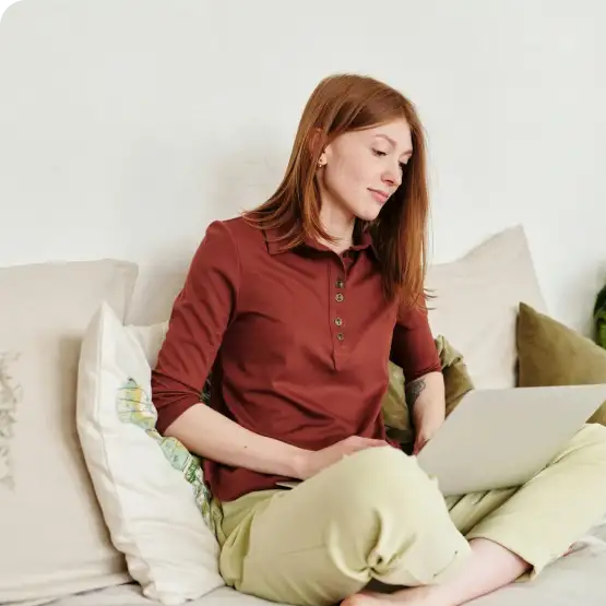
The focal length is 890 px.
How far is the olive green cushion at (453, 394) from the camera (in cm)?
147.9
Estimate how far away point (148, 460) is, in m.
1.08
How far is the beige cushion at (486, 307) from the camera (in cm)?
175.2
